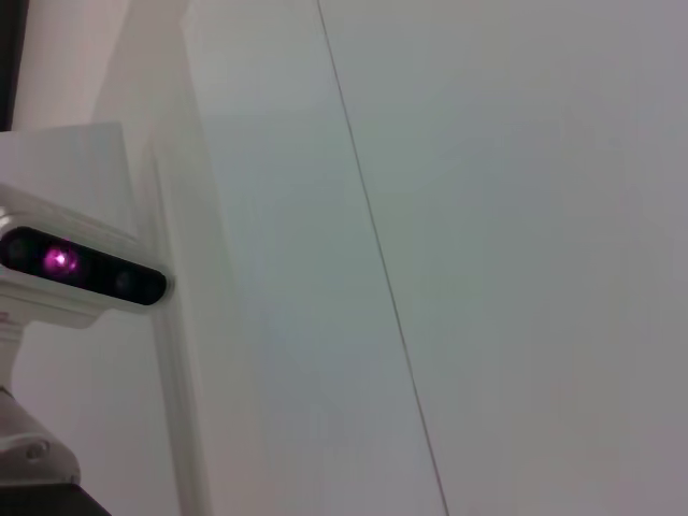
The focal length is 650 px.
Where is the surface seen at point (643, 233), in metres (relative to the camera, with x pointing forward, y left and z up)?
(0.413, -0.184, 0.016)

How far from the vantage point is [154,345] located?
1.246 meters

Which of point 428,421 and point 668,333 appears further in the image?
point 428,421

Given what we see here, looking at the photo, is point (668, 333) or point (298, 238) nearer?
point (668, 333)

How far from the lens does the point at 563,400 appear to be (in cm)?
47.4

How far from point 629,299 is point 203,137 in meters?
0.739

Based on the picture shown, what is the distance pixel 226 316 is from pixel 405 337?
1.450ft

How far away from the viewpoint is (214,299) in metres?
1.029

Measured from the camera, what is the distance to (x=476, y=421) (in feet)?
1.799

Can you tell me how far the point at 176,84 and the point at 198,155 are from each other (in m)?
0.145

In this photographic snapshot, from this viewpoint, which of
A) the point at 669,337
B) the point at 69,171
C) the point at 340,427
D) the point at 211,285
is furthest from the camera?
the point at 69,171

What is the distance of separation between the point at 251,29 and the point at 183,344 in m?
0.605

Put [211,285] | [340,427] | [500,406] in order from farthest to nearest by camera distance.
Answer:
[211,285] > [340,427] > [500,406]

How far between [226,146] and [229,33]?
0.151 m

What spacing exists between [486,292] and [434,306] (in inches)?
2.57

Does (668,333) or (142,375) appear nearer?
(668,333)

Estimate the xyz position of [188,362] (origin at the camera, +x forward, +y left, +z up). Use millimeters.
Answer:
(1172, 292, -185)

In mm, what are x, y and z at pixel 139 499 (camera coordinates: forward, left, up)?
(1188, 383, -433)

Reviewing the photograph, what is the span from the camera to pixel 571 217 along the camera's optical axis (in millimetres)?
454

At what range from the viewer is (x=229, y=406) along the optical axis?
1.011m

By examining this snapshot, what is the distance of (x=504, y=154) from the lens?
49.7cm

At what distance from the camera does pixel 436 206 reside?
1.854ft

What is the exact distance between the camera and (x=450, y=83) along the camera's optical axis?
539 millimetres
